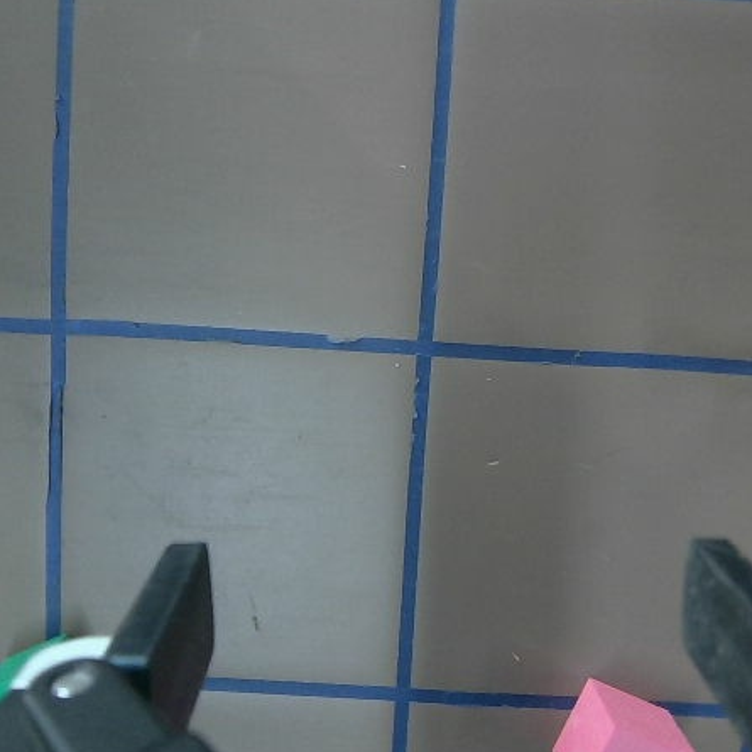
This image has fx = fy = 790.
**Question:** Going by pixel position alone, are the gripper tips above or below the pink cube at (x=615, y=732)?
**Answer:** Above.

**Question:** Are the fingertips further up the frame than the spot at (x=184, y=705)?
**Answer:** Yes.

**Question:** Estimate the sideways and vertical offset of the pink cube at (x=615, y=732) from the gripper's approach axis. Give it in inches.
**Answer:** Right by 4.7 in / down by 9.6 in.

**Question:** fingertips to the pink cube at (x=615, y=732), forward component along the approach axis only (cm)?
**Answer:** 27.6 cm.

